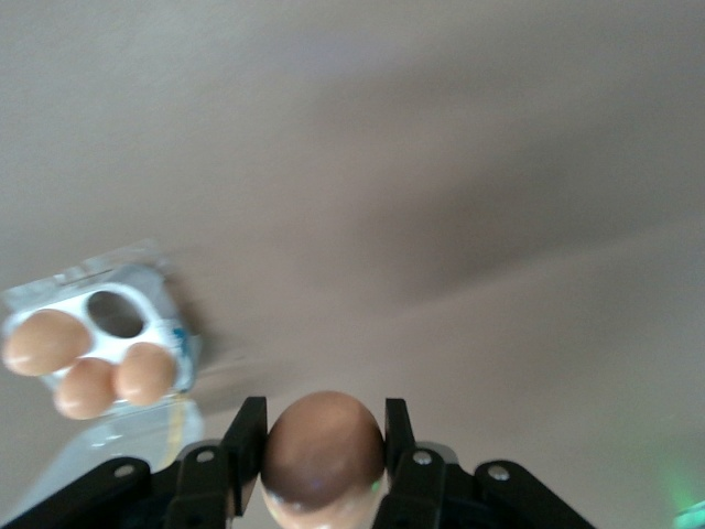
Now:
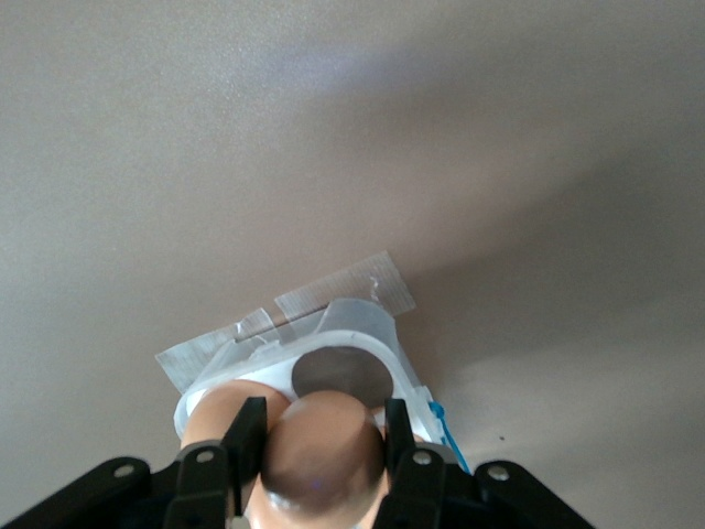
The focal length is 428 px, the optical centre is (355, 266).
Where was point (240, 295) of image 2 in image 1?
[61, 256]
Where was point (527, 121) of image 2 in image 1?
[226, 171]
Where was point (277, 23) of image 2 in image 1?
[71, 98]
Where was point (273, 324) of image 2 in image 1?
[85, 276]
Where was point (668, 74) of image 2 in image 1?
[297, 155]
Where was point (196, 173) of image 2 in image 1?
[25, 178]
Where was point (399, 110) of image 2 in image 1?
[151, 156]
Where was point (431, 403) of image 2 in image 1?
[177, 329]
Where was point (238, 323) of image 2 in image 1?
[60, 274]
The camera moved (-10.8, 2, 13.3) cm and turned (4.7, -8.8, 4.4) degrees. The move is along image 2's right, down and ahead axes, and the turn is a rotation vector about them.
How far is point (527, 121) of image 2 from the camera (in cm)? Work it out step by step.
In image 1: (226, 171)
Lens distortion: small
Corrected for the turn = (226, 171) rotated by (-4.7, 8.8, -4.4) degrees = (291, 217)
Parallax in x = 291 - 527 = -236 px
Pixels from centre = 291 - 355 = -64 px
Depth = (focal length * move right - pixels from centre * move ahead) / parallax = (428 * (-10.8) - (-64) * 13.3) / (-236) = (-4622.4 - (-851.2)) / (-236) = -3771.2 / (-236) = 16.0 cm
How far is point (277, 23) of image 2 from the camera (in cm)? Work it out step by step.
In image 1: (71, 98)
Lens distortion: small
Corrected for the turn = (71, 98) rotated by (-4.7, 8.8, -4.4) degrees = (154, 167)
Parallax in y = 167 - 23 = 144 px
Pixels from centre = 167 - 266 = -99 px
Depth = (focal length * move down - pixels from centre * move ahead) / parallax = (428 * 2 - (-99) * 13.3) / 144 = (856 - (-1316.7)) / 144 = 2172.7 / 144 = 15.1 cm
